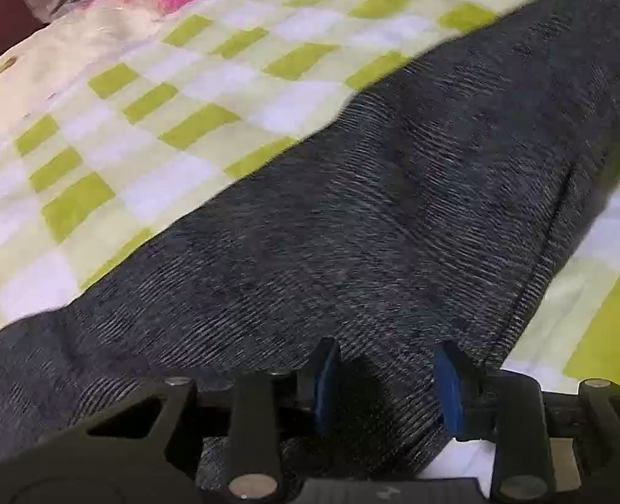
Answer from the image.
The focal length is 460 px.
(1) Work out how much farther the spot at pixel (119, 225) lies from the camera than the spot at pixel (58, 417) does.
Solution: 10.9 cm.
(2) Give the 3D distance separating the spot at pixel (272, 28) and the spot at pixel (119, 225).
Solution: 29.4 cm.
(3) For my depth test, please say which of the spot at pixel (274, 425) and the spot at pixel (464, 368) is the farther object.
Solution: The spot at pixel (464, 368).
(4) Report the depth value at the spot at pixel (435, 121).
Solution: 21.3 cm.
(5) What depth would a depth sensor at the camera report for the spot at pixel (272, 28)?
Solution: 45.1 cm.
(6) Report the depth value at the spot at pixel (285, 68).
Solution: 38.0 cm.
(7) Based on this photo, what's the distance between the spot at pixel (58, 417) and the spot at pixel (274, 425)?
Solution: 13.2 cm.
